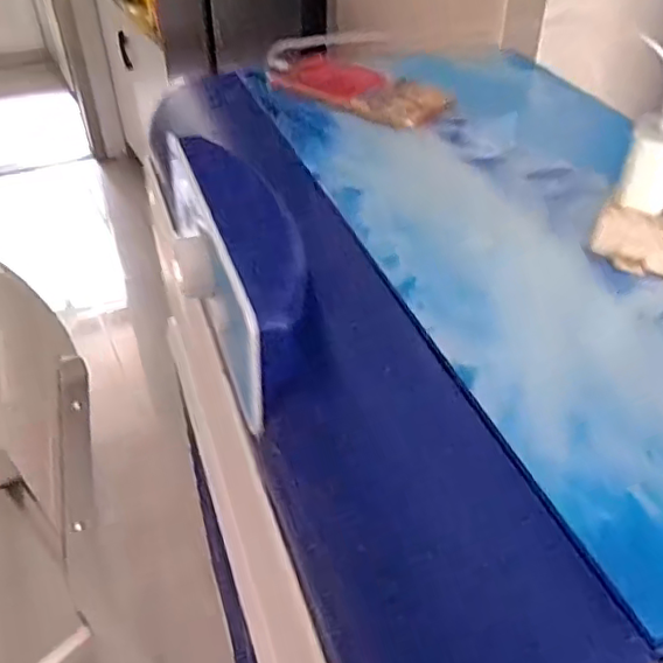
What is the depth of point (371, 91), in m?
0.578
